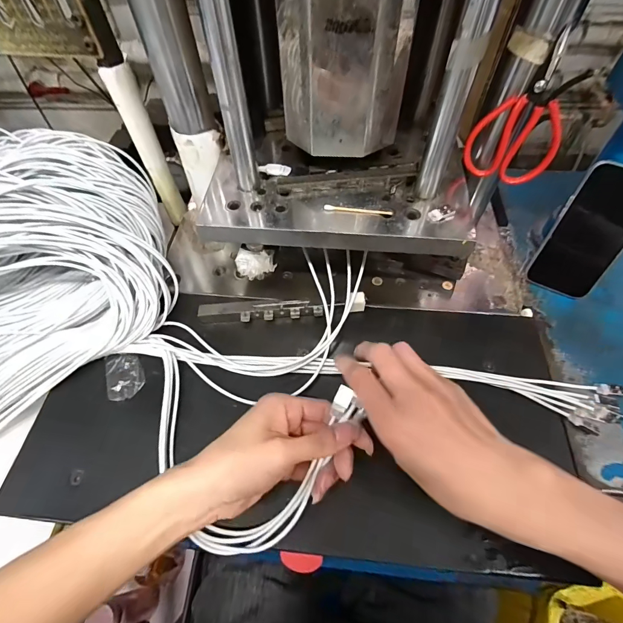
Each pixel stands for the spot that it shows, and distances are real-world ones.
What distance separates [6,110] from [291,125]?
2181 millimetres

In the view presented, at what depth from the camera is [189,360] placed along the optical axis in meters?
0.384

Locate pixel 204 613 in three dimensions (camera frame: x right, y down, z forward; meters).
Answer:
(-0.133, 0.372, 0.436)

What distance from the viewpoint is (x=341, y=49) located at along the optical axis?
27.6cm

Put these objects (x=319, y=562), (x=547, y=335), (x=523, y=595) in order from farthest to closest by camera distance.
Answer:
(x=523, y=595) > (x=547, y=335) > (x=319, y=562)

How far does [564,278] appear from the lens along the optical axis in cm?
45.6

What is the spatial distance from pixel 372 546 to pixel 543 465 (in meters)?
0.167

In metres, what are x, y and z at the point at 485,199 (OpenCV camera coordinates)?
(0.216, -0.139, 0.441)

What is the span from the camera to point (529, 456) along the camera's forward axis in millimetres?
236

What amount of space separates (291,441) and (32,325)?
13.47 inches

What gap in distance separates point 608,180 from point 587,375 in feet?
0.750

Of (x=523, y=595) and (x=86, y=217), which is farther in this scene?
(x=523, y=595)

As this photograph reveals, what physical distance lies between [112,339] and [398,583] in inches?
18.32

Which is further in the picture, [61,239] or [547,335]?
[547,335]

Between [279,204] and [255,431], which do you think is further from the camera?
[279,204]

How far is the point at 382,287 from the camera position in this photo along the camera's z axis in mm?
458

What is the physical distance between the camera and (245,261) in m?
0.381

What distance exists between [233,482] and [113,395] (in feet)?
0.696

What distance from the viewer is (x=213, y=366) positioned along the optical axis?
0.384 meters

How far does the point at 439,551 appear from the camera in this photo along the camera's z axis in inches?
12.35

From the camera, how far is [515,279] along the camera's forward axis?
1.515 feet

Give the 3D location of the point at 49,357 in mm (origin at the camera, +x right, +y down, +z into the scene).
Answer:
(-286, 50, 384)

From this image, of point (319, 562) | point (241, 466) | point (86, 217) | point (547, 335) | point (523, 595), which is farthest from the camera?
point (523, 595)
